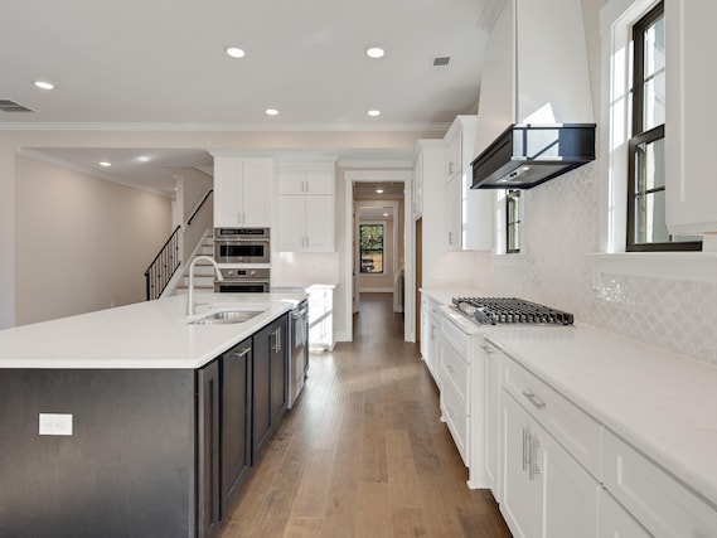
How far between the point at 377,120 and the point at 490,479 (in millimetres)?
4139

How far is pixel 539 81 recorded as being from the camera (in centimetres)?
200

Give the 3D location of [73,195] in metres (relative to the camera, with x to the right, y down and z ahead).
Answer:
(-4.68, -1.20, 6.65)

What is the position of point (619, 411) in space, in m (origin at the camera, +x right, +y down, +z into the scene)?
(0.63, 0.34, 0.92)

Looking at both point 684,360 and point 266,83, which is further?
point 266,83

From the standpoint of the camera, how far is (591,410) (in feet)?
3.24

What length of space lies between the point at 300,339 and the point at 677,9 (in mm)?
3182

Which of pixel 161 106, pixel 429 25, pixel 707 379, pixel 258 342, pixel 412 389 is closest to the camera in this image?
pixel 707 379

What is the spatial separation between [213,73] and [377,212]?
9422 mm

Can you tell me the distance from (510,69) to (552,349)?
1.48 metres

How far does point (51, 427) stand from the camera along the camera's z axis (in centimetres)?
155

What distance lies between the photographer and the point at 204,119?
16.2 ft

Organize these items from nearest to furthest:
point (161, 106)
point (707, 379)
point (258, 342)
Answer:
1. point (707, 379)
2. point (258, 342)
3. point (161, 106)

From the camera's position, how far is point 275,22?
289cm

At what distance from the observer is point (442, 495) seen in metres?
2.11

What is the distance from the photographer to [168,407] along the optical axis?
1.54 meters

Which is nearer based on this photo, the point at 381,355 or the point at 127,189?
the point at 381,355

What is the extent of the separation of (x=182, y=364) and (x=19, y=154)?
5797 millimetres

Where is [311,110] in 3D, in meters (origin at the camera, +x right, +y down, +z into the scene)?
(-0.53, -1.84, 4.57)

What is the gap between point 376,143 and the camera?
201 inches

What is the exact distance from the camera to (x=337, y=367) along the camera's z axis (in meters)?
4.59

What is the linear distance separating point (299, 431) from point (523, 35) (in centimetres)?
288

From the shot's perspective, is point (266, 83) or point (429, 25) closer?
point (429, 25)
